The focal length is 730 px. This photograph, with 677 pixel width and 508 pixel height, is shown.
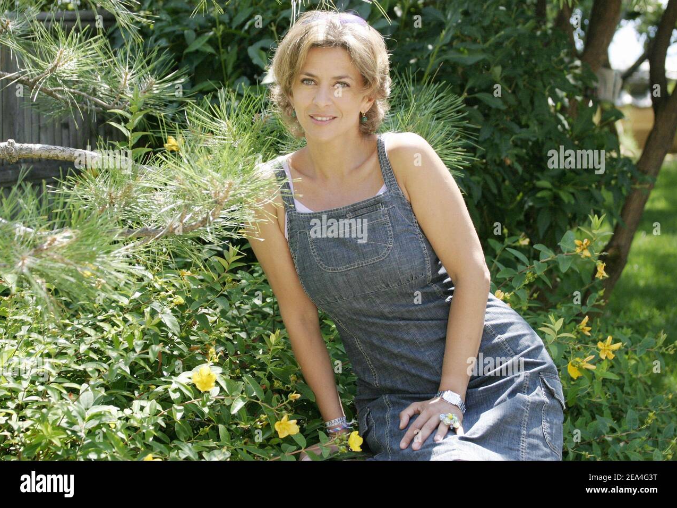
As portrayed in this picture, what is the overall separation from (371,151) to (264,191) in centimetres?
56

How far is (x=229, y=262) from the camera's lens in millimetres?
2022

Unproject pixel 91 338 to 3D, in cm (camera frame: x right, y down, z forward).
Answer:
(-60, 21, 178)

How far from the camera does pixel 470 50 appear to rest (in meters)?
2.79

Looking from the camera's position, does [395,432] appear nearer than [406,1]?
Yes

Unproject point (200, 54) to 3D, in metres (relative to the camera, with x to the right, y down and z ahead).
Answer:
(-0.51, -0.74, 2.72)

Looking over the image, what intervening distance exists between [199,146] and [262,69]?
1.32m

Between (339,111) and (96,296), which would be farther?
(339,111)

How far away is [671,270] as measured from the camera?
191 inches

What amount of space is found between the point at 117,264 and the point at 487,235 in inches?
80.7

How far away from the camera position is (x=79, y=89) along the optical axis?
2022 mm

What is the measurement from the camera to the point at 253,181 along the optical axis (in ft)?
4.64

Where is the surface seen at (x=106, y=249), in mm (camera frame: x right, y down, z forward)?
(-365, -7, 1153)

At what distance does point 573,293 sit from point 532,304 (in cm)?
25

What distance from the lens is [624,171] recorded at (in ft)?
9.57

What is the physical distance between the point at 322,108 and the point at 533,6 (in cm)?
233

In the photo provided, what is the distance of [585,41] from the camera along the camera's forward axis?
3.52 meters

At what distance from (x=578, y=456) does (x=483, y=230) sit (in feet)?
3.51

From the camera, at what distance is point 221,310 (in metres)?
2.09

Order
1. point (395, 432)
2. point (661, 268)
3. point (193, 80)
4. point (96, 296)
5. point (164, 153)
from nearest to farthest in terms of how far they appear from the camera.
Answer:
point (96, 296) < point (395, 432) < point (164, 153) < point (193, 80) < point (661, 268)

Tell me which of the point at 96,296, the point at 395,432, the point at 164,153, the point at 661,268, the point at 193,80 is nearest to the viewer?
the point at 96,296

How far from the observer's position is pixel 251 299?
2.17 metres
